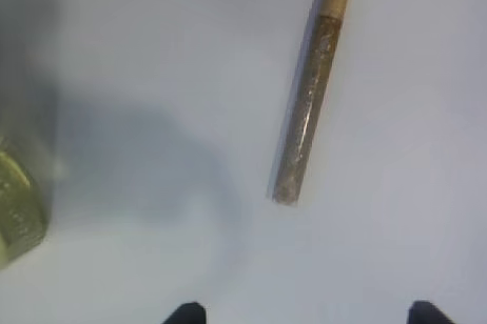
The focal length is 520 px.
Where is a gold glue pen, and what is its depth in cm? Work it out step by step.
Pixel: (327, 29)
Opposite edges: (300, 80), (326, 87)
Apparent span = √((326 - 300)² + (87 - 80)²) = 27 px
Physical span ≈ 1.4 cm
Depth = focal length · physical span / apparent span = 520 · 1.4 / 27 = 27.0 cm
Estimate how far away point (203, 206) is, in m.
0.286
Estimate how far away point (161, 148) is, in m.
0.280
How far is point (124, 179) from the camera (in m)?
0.282
